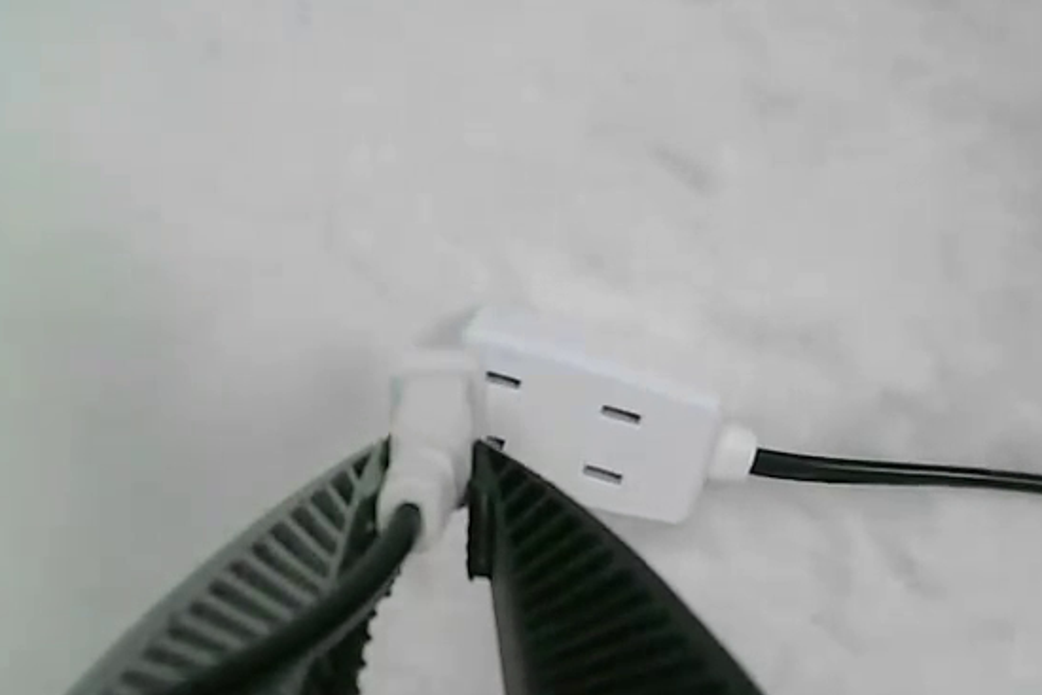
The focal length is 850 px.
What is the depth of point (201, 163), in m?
0.185
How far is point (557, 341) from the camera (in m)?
0.164
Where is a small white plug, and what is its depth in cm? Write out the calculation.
Position in the image: (429, 464)
Opposite edges: (391, 443), (470, 453)
Span in the image = sqrt((470 - 391)**2 + (453 - 443)**2) = 80 px
Actual span ~ 1.2 cm
Distance = focal length * actual span / span in the image = 850 * 1.2 / 80 = 12.8 cm
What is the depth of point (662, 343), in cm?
16.9
